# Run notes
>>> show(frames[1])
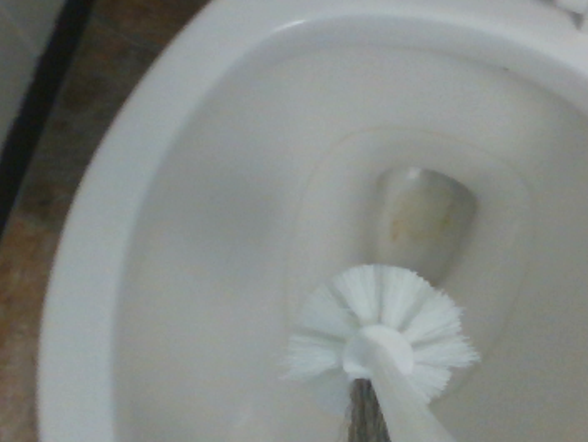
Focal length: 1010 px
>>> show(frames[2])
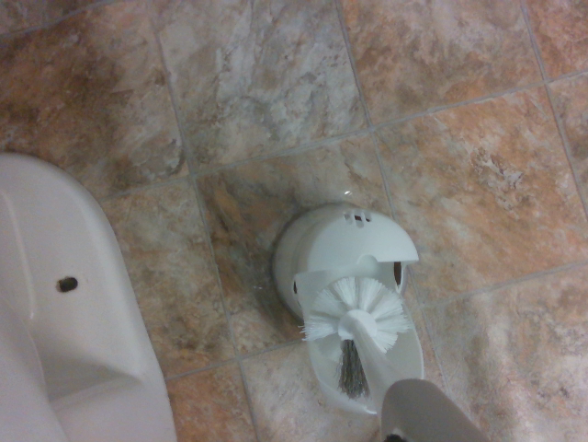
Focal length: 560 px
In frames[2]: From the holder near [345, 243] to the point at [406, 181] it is 20.2 cm.
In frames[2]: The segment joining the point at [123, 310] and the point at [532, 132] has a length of 45.6 cm.
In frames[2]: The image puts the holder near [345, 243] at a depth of 40.5 cm.
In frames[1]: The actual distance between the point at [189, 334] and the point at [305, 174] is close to 13.8 cm.
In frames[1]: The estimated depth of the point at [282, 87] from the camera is 59.1 cm.
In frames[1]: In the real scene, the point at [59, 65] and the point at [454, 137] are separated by 41.5 cm, point to point.
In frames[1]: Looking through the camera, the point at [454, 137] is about 66.6 cm away.
